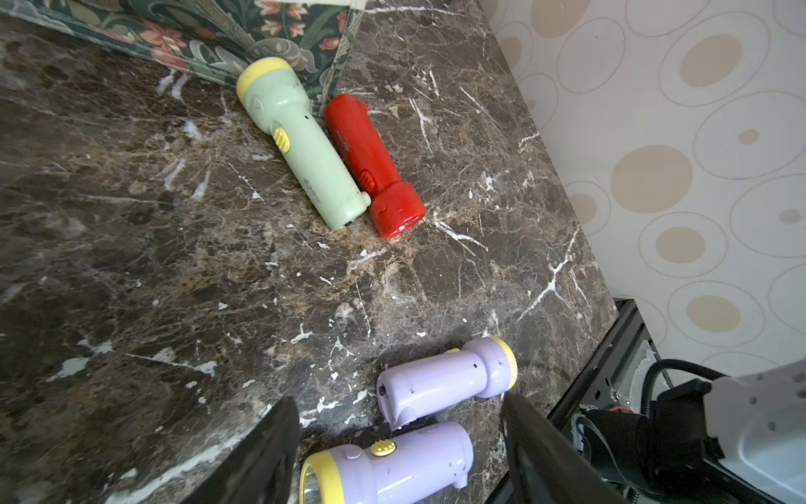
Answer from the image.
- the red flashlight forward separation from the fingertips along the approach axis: 0.18 meters
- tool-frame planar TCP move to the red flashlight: left by 0.02 meters; up by 0.04 meters
